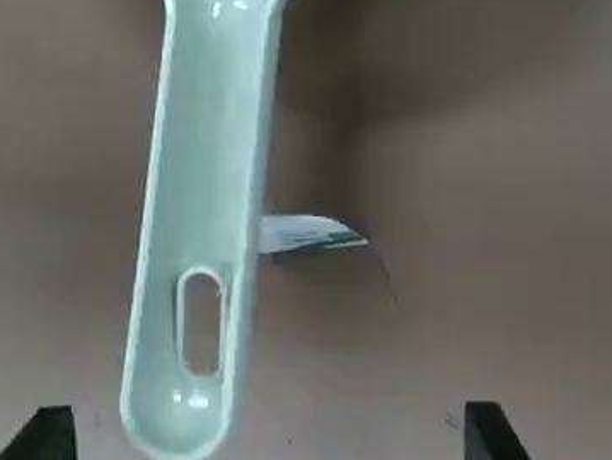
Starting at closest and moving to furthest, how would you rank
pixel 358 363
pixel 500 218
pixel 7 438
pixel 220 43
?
1. pixel 220 43
2. pixel 500 218
3. pixel 358 363
4. pixel 7 438

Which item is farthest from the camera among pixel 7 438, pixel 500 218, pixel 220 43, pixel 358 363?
pixel 7 438

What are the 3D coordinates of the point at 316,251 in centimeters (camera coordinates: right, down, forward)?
(0.4, 0.8, 24.9)

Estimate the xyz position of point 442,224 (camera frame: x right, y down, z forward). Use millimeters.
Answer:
(49, -2, 237)

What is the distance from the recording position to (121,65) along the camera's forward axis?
245 millimetres

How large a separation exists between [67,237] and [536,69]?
19.0 cm

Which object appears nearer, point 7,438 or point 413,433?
point 413,433

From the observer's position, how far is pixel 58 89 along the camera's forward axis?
9.93 inches

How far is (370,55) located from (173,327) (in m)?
0.115

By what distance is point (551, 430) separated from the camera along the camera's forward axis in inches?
9.83

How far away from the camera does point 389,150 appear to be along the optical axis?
23.4 centimetres

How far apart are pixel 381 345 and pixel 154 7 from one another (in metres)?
0.152

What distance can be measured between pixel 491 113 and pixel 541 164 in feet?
0.081

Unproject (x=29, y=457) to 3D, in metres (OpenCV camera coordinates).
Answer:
(-0.049, 0.040, 0.121)

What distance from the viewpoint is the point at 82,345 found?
0.917ft

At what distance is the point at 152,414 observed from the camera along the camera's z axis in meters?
0.171

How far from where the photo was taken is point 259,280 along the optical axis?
25.7cm

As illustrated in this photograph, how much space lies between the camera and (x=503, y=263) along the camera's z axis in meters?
0.237

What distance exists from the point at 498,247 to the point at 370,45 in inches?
3.35

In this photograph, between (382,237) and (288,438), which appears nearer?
(382,237)

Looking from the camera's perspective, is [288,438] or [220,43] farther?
[288,438]

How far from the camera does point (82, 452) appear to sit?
294mm

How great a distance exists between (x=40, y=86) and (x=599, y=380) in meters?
0.237
